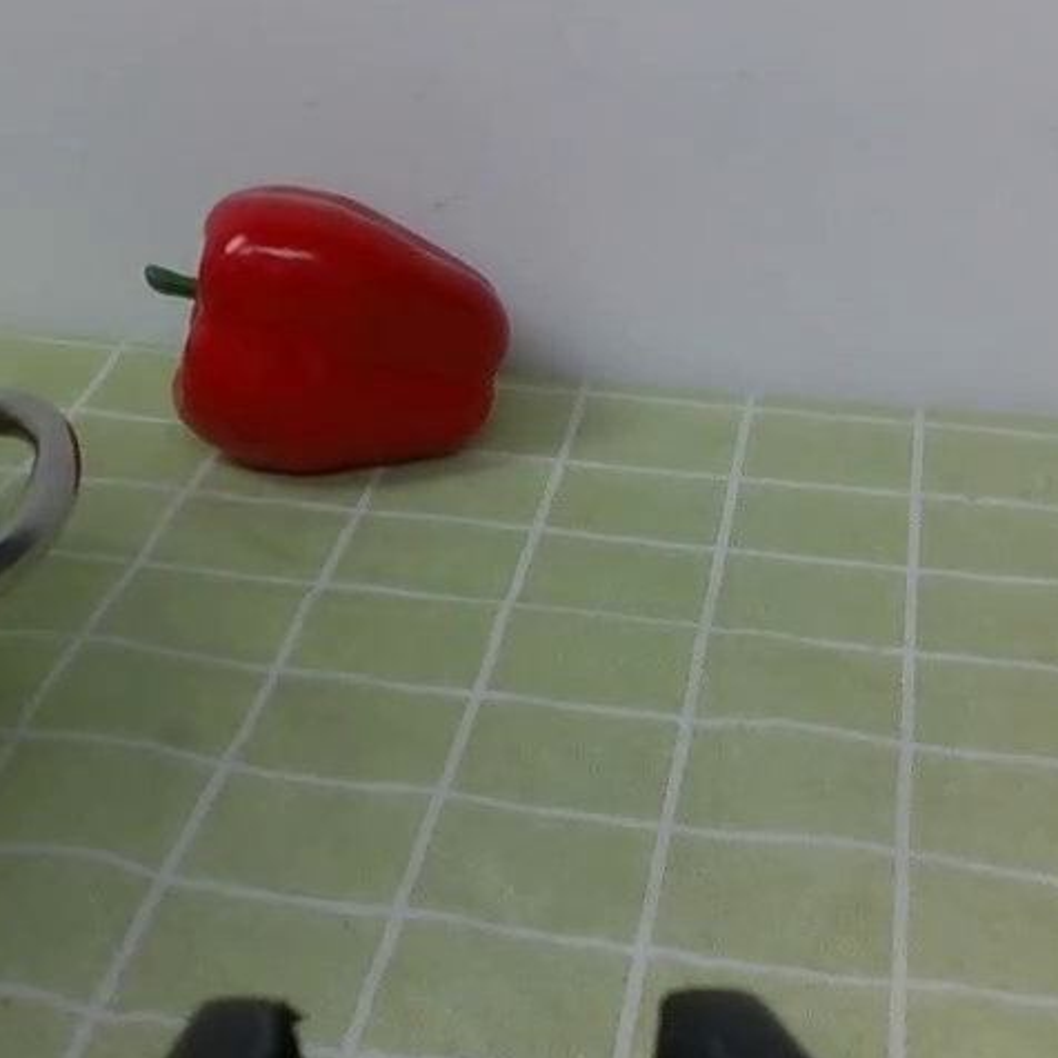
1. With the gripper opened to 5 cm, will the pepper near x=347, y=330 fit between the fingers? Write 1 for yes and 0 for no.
0
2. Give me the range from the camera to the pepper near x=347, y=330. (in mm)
528 mm
